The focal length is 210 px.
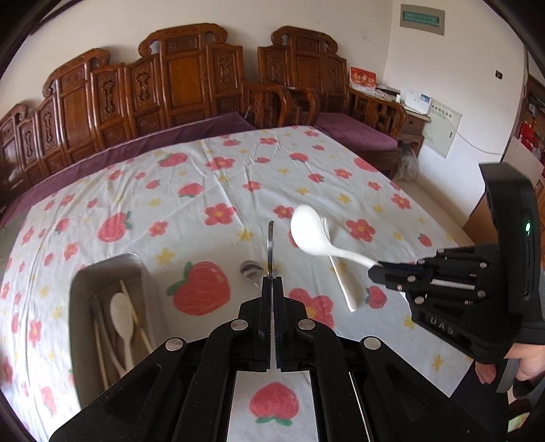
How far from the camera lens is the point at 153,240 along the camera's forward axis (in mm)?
298

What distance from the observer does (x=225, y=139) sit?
0.569 m

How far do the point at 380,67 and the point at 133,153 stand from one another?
2.023 metres

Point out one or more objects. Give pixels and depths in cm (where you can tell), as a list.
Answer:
- white spoon [121,316]: 19.3 cm
- white cloth [211,170]: 44.3 cm
- grey bin [80,306]
- metal ladle [271,245]

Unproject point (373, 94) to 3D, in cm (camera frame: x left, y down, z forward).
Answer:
(-80.6, -109.3, 125.4)

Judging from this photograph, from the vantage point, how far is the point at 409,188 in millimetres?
1422

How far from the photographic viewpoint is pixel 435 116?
107.2 centimetres

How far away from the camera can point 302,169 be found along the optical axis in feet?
1.526

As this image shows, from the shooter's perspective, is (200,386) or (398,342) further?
(398,342)

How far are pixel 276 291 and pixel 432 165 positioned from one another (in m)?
1.897

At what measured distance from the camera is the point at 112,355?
0.166m

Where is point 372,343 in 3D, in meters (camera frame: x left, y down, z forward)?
(-0.038, 0.042, 0.064)

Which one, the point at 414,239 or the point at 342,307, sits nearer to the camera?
the point at 342,307

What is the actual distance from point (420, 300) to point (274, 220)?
0.850 feet

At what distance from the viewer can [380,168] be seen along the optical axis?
1064 mm

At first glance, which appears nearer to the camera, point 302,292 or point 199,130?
point 302,292

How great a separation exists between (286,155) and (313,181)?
4.82 inches

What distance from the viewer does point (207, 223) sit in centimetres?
33.1
